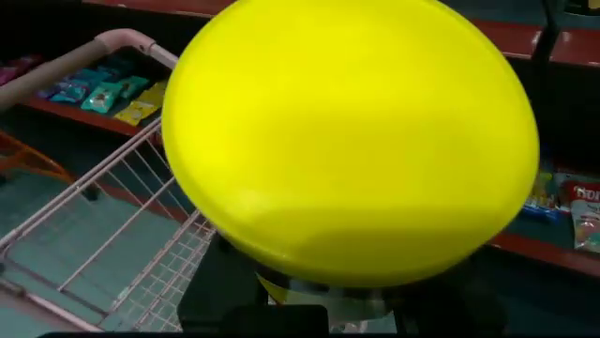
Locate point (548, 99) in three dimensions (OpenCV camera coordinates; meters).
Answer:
(0.571, -0.177, 0.700)

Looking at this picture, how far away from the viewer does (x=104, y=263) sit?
112.5 cm

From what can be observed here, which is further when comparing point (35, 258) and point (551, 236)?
point (35, 258)

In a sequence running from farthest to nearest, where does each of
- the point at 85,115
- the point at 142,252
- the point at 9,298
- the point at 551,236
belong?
the point at 142,252 → the point at 85,115 → the point at 551,236 → the point at 9,298

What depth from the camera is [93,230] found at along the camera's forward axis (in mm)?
1220

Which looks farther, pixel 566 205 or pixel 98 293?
pixel 98 293

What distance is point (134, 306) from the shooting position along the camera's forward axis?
3.327ft

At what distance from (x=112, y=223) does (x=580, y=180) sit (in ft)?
5.013

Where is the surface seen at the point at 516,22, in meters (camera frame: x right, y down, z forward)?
(0.283, -0.203, 0.400)

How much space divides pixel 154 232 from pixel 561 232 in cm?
124.9

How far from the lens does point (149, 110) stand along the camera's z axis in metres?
0.940

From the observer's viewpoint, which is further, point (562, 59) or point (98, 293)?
point (98, 293)

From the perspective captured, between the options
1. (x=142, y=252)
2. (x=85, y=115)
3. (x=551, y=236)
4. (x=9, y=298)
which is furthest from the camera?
(x=142, y=252)

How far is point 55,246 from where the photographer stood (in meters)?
1.188

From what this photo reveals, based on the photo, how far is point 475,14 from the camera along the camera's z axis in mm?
413

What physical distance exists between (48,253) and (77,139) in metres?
0.524

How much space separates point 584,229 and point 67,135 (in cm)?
189.0

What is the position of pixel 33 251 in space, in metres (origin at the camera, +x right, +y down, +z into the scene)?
(-1.060, 0.297, 1.178)

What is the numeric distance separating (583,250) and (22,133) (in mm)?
2113

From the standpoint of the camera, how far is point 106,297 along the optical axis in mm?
1040

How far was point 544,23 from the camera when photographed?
0.401 metres

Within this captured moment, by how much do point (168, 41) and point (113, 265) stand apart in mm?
825

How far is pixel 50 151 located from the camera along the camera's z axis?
4.475 ft
